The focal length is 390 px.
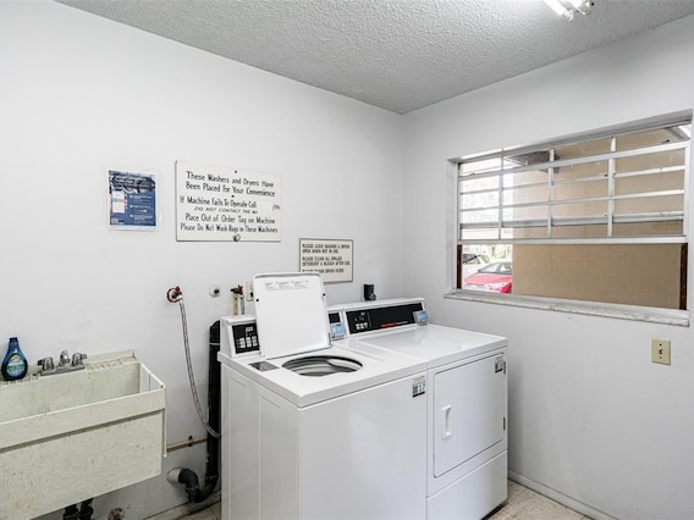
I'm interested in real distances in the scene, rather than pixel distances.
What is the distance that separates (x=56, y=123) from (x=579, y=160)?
270cm

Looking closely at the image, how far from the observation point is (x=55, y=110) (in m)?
1.74

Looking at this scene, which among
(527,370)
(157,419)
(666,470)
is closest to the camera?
(157,419)

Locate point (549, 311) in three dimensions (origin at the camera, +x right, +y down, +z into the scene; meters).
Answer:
(1.19, 0.31, 2.29)

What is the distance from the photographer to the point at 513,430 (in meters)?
2.45

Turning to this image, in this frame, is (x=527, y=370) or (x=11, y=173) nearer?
(x=11, y=173)

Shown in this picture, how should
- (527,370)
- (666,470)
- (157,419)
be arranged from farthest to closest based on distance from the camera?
(527,370)
(666,470)
(157,419)

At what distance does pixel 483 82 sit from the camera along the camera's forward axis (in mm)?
2509

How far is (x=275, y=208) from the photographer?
2428mm

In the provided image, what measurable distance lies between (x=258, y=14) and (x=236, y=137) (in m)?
0.68

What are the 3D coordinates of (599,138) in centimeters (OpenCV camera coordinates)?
(140, -68, 217)

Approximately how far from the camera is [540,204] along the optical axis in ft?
8.02

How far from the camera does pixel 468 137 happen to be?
2.67m

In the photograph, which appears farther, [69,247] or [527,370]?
[527,370]

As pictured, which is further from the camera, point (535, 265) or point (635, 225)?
point (535, 265)

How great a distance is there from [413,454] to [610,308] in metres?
1.34

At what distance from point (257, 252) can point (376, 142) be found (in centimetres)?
131

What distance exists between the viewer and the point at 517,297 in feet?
8.30

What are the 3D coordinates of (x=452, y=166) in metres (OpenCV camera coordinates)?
(0.77, -0.68, 2.85)

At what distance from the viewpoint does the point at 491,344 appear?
2.13m

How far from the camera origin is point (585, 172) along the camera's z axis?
2258mm

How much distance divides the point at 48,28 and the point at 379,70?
1650mm

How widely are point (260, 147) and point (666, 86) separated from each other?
2.11 metres
